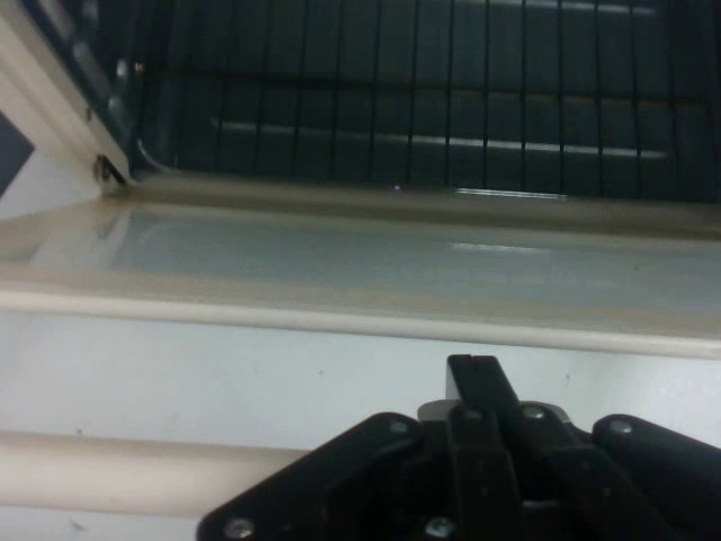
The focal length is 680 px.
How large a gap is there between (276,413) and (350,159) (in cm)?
16.7

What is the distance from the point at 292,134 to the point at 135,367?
17.6 cm

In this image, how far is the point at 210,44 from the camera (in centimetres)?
45.8

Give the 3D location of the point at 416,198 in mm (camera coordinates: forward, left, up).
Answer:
(426, -34, 44)

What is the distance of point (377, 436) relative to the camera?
5.05 inches

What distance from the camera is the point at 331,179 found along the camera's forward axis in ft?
1.429

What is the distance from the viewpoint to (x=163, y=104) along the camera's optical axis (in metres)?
0.441

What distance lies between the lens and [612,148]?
0.446 m

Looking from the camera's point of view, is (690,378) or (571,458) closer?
(571,458)

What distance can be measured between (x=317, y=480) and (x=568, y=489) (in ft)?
0.131

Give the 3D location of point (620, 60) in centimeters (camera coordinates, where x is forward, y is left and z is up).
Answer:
(46.5, -17.5, 14.2)

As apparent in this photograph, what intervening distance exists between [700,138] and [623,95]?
0.056 meters

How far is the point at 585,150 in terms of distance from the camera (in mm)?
446

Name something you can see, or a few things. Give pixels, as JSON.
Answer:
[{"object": "handle bar", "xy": [114, 472]}]

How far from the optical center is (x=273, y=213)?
0.418 m

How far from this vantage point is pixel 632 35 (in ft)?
1.542

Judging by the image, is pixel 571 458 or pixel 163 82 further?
pixel 163 82
